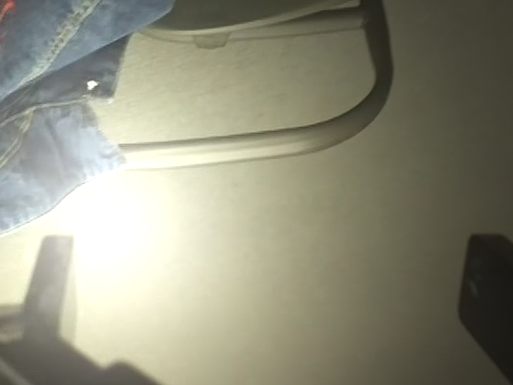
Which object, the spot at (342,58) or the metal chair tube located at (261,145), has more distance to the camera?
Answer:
The farther one is the spot at (342,58).
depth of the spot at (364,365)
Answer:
8.0 feet.
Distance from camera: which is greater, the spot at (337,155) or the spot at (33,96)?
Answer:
the spot at (337,155)
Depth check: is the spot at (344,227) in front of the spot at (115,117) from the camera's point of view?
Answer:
No
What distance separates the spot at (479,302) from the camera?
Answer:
About 0.5 feet from the camera.
